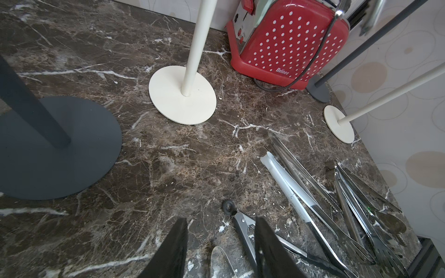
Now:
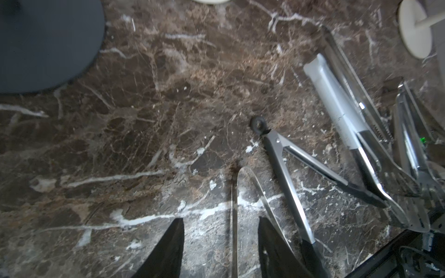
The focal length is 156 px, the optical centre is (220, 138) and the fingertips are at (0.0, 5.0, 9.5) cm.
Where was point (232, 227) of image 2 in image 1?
out of view
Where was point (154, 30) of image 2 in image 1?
[154, 144]
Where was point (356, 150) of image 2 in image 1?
[309, 223]
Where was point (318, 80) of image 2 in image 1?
[271, 168]
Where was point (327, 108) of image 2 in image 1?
[282, 189]
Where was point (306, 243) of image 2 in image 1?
out of view
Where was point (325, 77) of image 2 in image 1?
[275, 167]
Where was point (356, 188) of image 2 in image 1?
[316, 260]
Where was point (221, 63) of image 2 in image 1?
[199, 162]
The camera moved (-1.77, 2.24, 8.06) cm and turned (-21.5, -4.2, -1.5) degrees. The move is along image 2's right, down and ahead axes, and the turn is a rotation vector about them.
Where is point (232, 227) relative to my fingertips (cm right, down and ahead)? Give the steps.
In image 1: out of view, so can't triangulate
Estimated depth: about 18.5 cm
Right of the camera: about 1.5 cm
Down from the camera: about 9.9 cm
From the fingertips = (right, down, depth) - fingertips = (1.5, 9.9, 18.5) - (0.0, 5.0, 9.5) = (1.5, 4.9, 9.0) cm
If I closed now, would that point be between the fingertips? no
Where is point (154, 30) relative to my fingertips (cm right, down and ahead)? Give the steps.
In image 1: (154, 144)
Lens distortion: small, but non-square pixels can throw off triangulation
Estimated depth: about 17.2 cm
Right of the camera: about -7.3 cm
Down from the camera: about -11.3 cm
From the fingertips = (right, down, depth) - fingertips = (-7.3, -11.3, 17.2) - (0.0, 5.0, 9.5) = (-7.3, -16.3, 7.7) cm
If I closed now, would that point be between the fingertips? no
